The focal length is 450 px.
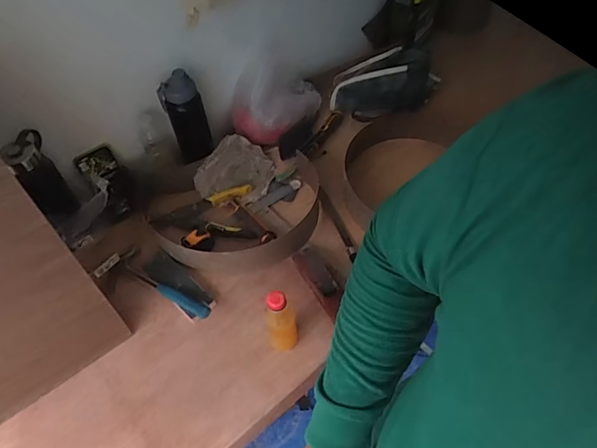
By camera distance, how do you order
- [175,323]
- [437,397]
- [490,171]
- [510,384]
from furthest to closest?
[175,323]
[437,397]
[490,171]
[510,384]

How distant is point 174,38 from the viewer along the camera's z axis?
1003mm

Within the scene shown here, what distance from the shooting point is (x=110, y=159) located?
986 mm

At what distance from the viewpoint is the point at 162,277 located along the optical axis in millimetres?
901

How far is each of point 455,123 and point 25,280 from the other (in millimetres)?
1017

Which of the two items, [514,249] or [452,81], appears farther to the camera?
[452,81]

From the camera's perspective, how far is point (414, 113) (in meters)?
1.15

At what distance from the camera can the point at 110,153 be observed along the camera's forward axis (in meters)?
0.99

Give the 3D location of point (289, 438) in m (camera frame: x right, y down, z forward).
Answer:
(-0.026, 0.618, 1.306)

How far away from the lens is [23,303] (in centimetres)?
71.1

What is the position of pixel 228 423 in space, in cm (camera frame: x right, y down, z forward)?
(-11.8, 33.3, 75.8)

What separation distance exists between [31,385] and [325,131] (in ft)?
2.62

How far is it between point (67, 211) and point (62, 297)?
8.88 inches

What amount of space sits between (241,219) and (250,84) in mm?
324

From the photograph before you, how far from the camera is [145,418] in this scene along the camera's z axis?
77.1 cm

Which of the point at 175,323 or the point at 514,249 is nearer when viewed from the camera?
the point at 514,249

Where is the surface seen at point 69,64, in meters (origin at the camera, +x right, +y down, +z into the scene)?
(-0.428, -0.297, 0.847)

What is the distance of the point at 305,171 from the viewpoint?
1038 millimetres

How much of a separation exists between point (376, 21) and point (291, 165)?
0.44 m

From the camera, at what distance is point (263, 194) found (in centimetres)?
103.3

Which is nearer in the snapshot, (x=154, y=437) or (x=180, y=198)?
(x=154, y=437)

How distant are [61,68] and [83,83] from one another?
0.04 m

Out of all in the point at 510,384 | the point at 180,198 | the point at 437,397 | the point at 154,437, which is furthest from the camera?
the point at 180,198
